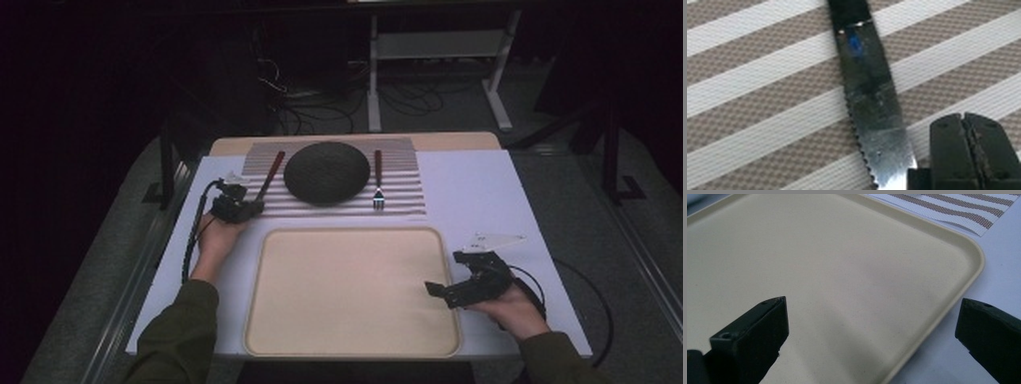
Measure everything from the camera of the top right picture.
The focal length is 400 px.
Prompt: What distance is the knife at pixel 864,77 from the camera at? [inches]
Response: That's 4.9 in.

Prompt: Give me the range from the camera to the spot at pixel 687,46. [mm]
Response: The camera is 144 mm from the spot at pixel 687,46.

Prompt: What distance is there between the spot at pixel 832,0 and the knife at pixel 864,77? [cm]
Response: Looks like 3.5 cm.

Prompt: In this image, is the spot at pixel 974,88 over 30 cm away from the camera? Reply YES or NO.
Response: NO

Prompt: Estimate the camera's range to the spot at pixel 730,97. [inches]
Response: Close to 5.2 in.

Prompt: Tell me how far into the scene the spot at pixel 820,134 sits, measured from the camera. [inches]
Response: It's roughly 4.8 in from the lens.

